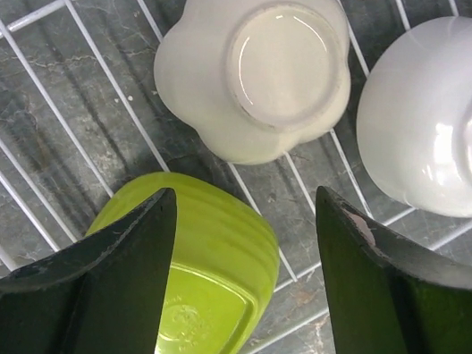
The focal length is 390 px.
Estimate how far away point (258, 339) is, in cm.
26.6
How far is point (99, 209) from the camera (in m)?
0.224
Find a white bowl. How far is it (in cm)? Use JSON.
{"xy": [463, 116], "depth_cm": 17.0}
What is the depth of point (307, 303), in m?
0.266
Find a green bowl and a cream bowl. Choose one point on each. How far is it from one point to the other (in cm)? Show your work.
Green bowl: pixel (222, 264), depth ≈ 16.9 cm
Cream bowl: pixel (257, 58), depth ≈ 15.7 cm
Offset across the image ≈ 8.8 cm
Depth offset = 16.9 − 15.7 = 1.2 cm
Distance = √(offset across the image² + depth offset²) = √(8.8² + 1.2²) = 8.9 cm
